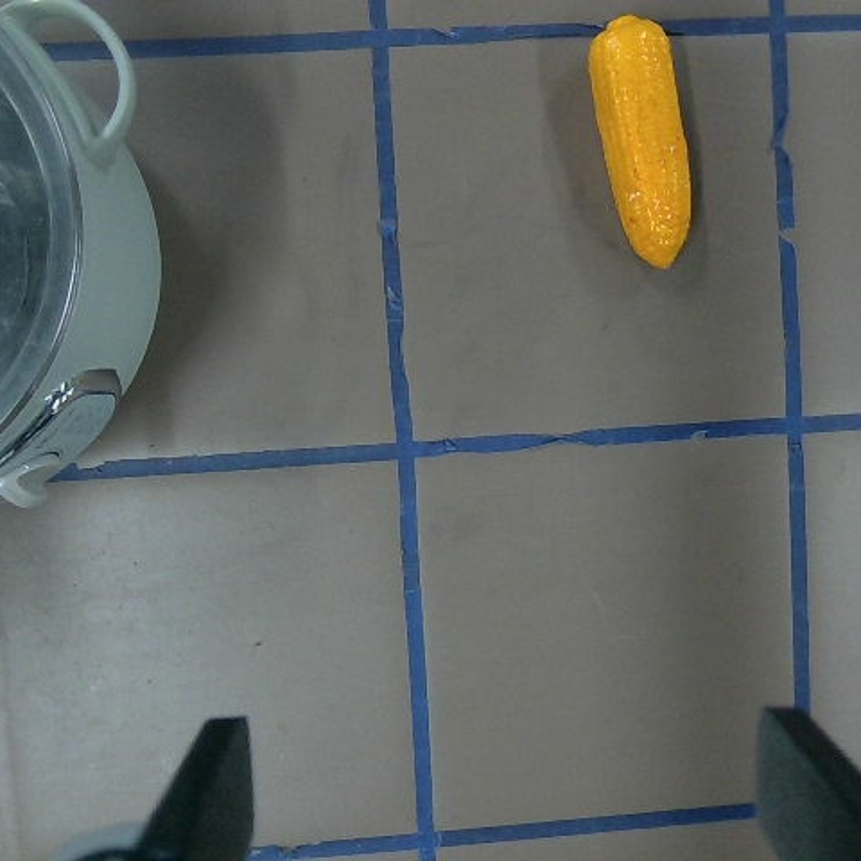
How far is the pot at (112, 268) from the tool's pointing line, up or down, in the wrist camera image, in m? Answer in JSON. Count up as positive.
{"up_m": 0.111}
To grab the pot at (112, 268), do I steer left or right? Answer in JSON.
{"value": "left"}
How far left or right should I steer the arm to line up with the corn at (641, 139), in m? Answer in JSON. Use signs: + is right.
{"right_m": 0.098}
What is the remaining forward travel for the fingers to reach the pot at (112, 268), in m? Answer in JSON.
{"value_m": 0.225}
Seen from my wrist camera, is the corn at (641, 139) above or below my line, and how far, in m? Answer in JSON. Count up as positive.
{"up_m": 0.189}
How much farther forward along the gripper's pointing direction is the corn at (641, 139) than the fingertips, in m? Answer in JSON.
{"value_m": 0.306}
